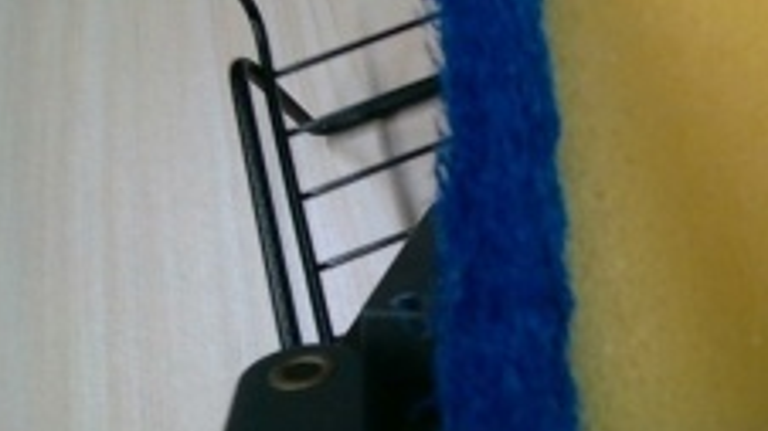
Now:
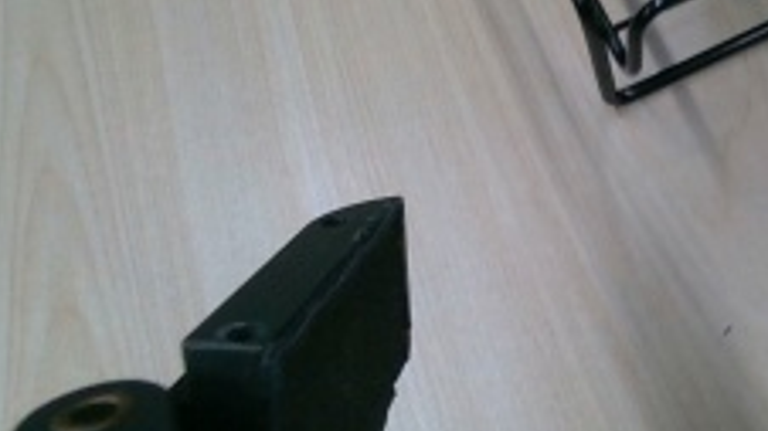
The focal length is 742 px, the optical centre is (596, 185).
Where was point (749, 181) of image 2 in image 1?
out of view
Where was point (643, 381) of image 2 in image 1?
out of view
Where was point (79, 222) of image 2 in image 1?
out of view
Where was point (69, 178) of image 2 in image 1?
out of view
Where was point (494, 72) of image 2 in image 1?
out of view
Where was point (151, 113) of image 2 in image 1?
out of view
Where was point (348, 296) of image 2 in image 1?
on the gripper
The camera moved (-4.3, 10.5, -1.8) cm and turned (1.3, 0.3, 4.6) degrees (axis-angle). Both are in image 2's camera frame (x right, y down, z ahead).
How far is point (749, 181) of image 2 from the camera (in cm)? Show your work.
Match in image 1: out of view, so can't triangulate
Estimated depth ≈ 17.9 cm
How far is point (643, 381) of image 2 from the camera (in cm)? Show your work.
Match in image 1: out of view, so can't triangulate
Estimated depth ≈ 16.5 cm
